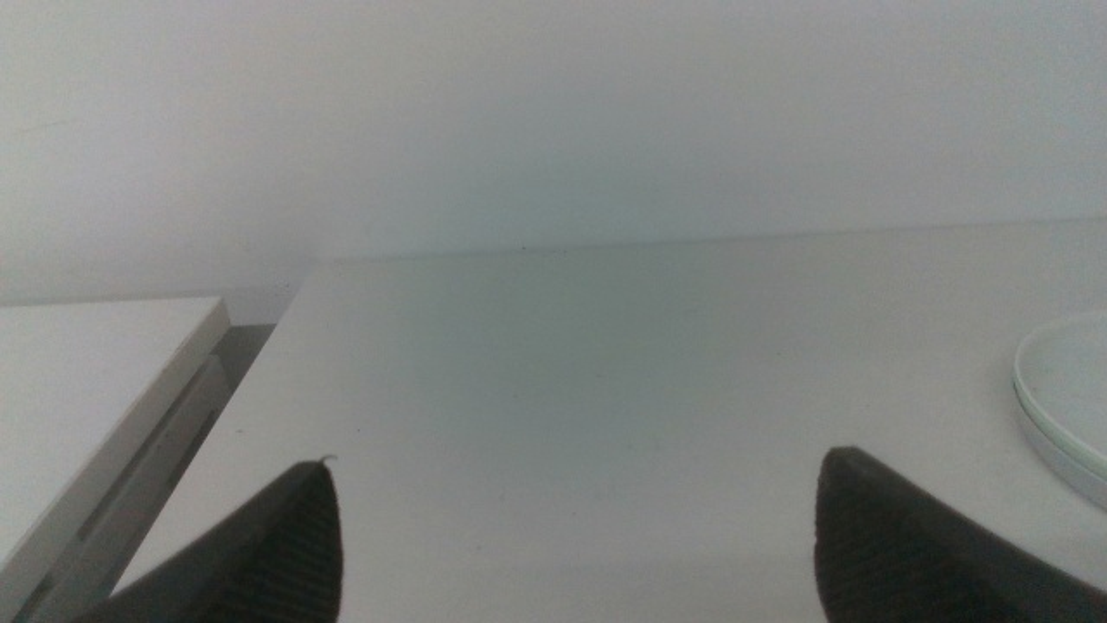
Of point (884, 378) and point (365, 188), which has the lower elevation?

point (884, 378)

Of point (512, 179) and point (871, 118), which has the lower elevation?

point (512, 179)

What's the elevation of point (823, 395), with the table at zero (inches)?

0.0

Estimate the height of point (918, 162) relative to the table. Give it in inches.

2.2

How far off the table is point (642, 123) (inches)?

4.0

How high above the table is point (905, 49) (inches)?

5.5

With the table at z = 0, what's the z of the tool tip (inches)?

6.9

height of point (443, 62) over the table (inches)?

6.1

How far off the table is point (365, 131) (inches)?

4.2

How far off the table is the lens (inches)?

10.2

